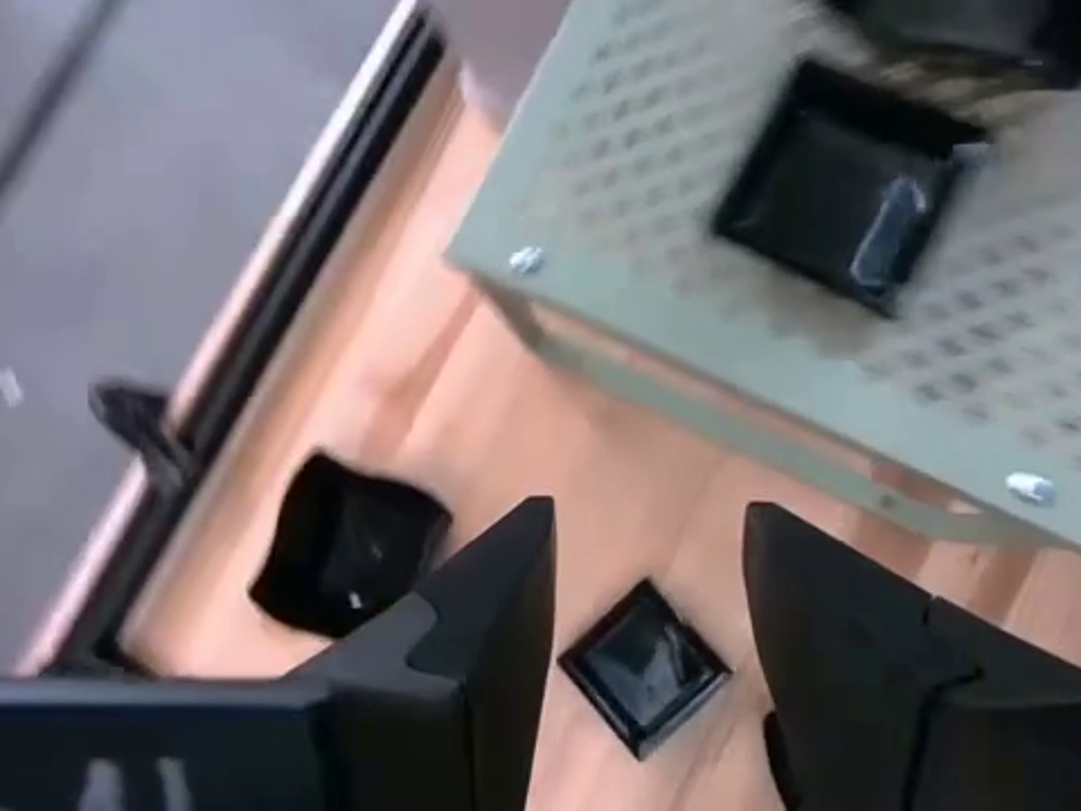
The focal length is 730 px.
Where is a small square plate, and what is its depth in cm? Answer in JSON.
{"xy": [647, 663], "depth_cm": 35.6}
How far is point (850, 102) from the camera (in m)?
0.22
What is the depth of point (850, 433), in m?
0.22
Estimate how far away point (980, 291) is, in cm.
21.9
